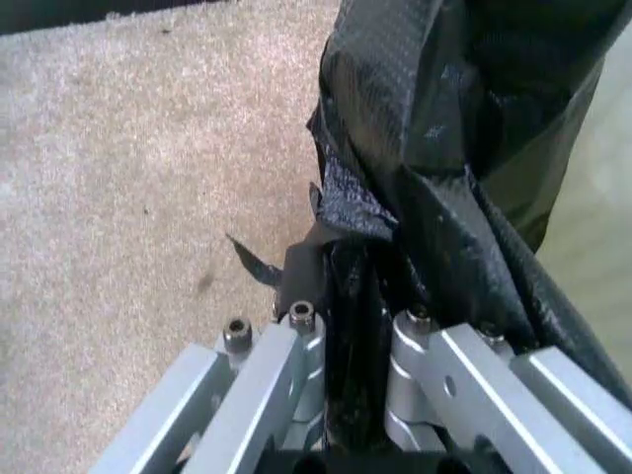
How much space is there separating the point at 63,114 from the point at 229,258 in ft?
0.876

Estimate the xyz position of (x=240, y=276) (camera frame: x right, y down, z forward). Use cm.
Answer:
(-8.4, 3.3, 36.6)

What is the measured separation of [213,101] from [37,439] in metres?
0.336

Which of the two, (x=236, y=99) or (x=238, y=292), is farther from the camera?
(x=236, y=99)

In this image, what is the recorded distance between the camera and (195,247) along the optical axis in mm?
373

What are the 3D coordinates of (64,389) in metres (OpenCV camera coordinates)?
(-0.256, 0.118, 0.325)

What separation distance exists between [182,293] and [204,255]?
40 millimetres

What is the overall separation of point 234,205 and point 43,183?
0.767 ft

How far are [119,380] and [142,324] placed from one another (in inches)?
1.82

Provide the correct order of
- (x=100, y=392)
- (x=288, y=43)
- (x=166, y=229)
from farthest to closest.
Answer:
1. (x=288, y=43)
2. (x=166, y=229)
3. (x=100, y=392)

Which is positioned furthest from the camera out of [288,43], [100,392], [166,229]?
[288,43]

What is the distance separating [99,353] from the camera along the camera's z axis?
13.28 inches

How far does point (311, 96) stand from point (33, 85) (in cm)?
36.7

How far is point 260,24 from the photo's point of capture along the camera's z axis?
1.501ft

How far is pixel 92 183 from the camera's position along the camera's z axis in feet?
1.277

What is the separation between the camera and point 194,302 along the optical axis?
355 millimetres

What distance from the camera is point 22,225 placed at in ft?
1.223

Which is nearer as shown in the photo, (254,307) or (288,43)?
(254,307)

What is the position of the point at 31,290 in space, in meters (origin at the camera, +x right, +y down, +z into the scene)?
(-0.315, 0.045, 0.354)

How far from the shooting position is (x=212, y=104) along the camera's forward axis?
0.423 meters

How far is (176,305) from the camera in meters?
0.354

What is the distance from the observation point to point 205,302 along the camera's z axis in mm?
356
